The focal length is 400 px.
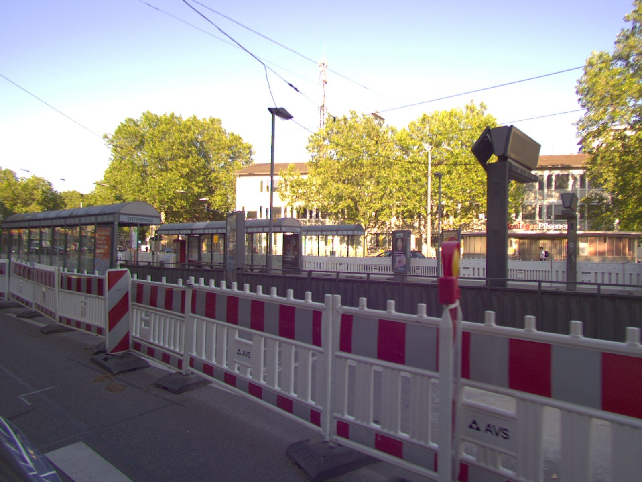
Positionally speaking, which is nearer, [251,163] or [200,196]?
[200,196]

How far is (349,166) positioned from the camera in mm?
46181

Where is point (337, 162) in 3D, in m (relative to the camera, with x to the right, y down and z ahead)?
(1.93, -9.07, 47.33)

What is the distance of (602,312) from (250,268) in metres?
6.64

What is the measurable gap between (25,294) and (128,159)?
5881cm

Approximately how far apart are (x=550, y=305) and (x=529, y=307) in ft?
0.92

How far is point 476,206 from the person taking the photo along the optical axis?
5131 cm

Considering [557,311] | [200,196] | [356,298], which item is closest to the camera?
[557,311]

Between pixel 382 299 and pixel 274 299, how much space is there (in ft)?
8.92

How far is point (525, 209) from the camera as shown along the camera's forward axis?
49.9m

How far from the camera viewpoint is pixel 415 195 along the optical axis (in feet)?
142

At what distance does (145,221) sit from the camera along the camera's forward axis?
14.4 meters

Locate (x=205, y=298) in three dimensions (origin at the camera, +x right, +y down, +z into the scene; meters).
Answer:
(-3.26, 1.58, 11.41)

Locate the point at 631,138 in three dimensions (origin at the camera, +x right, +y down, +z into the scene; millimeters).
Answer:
(19906, -6369, 25093)

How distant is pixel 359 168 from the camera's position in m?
40.7

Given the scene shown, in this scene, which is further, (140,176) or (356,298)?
(140,176)

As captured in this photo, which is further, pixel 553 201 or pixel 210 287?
pixel 553 201

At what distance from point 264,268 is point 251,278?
0.49 meters

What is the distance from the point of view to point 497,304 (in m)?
5.91

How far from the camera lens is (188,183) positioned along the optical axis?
63.7 m

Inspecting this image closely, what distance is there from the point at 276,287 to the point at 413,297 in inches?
130

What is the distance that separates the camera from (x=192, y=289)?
37.0 feet

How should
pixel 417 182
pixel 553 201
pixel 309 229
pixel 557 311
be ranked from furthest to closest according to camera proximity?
pixel 553 201 > pixel 417 182 > pixel 309 229 > pixel 557 311
